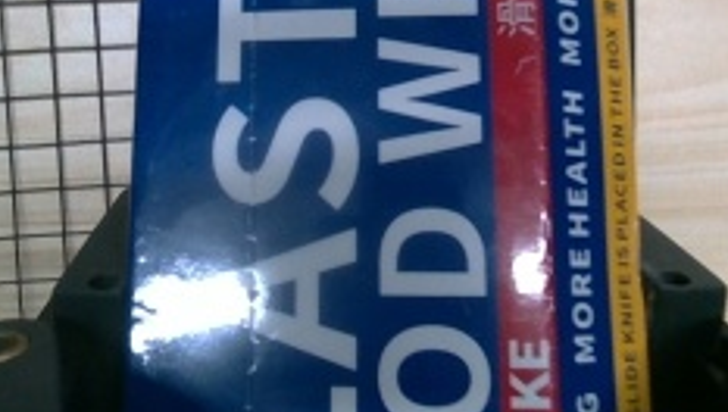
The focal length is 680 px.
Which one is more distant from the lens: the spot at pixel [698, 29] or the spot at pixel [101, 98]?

spot at pixel [698, 29]

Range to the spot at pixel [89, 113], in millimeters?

180

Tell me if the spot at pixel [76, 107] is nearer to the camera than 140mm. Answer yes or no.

no

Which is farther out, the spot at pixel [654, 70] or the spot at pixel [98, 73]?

spot at pixel [654, 70]

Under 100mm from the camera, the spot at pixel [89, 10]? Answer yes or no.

no

